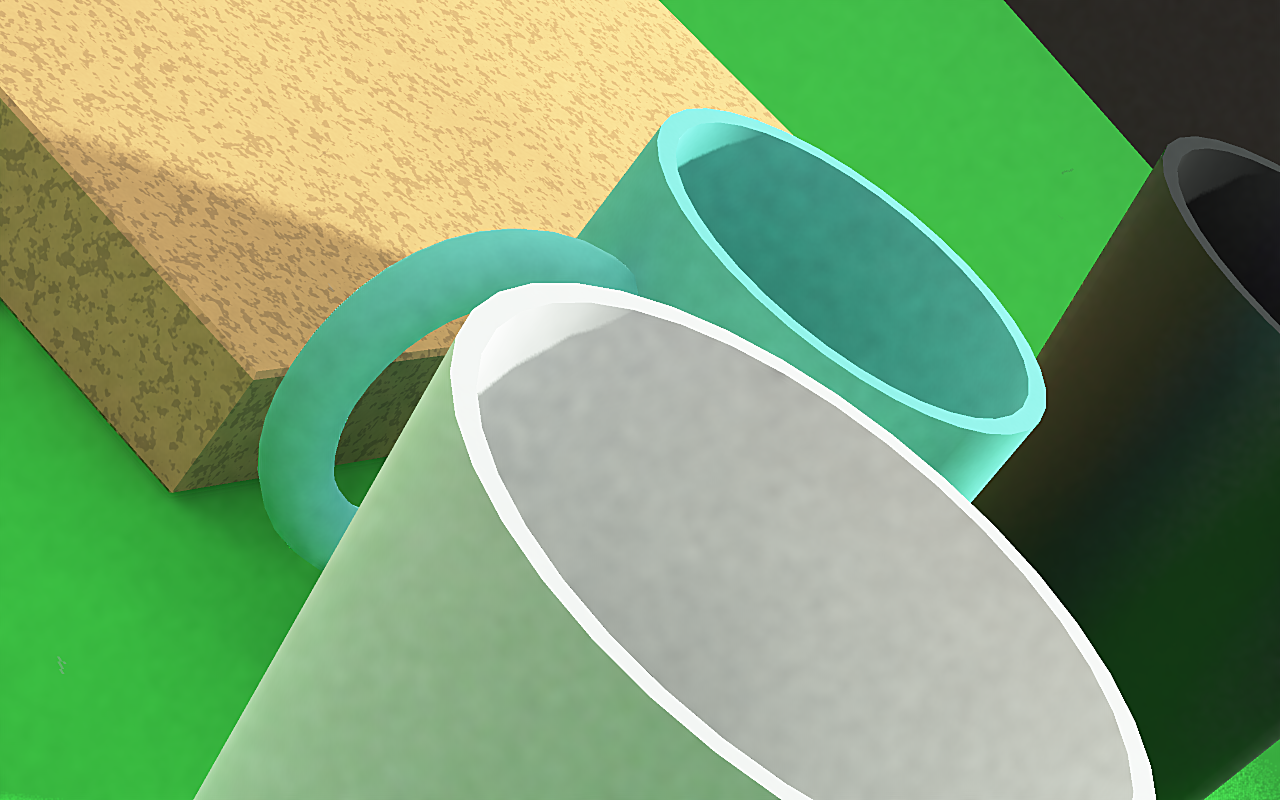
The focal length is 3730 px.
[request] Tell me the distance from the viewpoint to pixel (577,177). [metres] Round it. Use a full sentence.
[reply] Pixel (577,177) is at a depth of 0.64 metres.
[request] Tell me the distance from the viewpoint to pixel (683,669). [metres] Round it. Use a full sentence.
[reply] Pixel (683,669) is at a depth of 0.41 metres.
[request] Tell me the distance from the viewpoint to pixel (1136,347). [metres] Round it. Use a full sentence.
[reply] Pixel (1136,347) is at a depth of 0.58 metres.
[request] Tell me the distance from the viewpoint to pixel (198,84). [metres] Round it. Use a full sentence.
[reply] Pixel (198,84) is at a depth of 0.58 metres.
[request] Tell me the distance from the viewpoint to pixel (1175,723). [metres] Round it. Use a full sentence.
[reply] Pixel (1175,723) is at a depth of 0.60 metres.
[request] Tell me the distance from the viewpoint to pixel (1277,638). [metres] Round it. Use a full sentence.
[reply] Pixel (1277,638) is at a depth of 0.59 metres.
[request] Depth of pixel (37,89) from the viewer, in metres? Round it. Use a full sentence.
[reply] Pixel (37,89) sits 0.54 metres from the camera.
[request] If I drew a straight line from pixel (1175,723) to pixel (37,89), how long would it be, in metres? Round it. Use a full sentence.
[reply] Measured point to point, pixel (1175,723) and pixel (37,89) are 0.21 metres apart.
